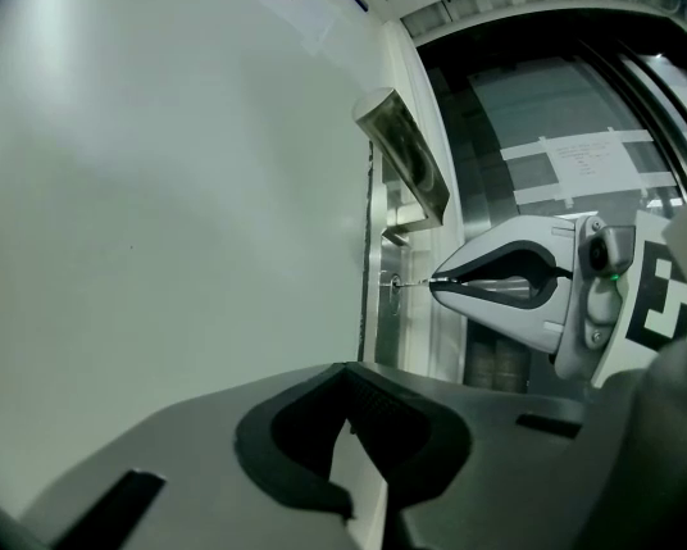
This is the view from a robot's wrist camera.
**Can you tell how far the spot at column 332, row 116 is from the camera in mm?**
The camera is 144 millimetres from the spot at column 332, row 116.

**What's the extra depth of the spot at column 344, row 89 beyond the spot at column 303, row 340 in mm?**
Roughly 42 millimetres.

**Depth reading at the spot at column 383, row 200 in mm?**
172 millimetres or so.

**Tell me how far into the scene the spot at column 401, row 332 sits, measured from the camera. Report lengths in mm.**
The spot at column 401, row 332 sits about 187 millimetres away.

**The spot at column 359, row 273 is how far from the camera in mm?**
I'd say 162 millimetres.

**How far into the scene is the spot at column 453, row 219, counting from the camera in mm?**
264 millimetres from the camera.

